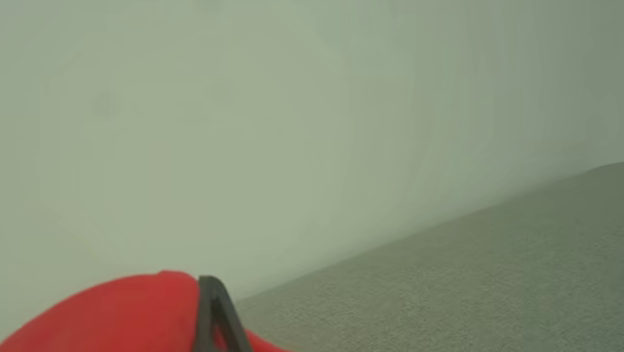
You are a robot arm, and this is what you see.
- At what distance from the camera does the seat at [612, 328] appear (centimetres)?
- about 32.1 centimetres
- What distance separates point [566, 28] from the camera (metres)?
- about 0.583 metres
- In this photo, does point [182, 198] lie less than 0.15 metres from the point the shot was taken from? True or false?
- false
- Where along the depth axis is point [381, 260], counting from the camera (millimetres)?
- about 433 millimetres
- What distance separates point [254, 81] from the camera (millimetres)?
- about 394 millimetres
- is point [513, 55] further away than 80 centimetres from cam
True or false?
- false
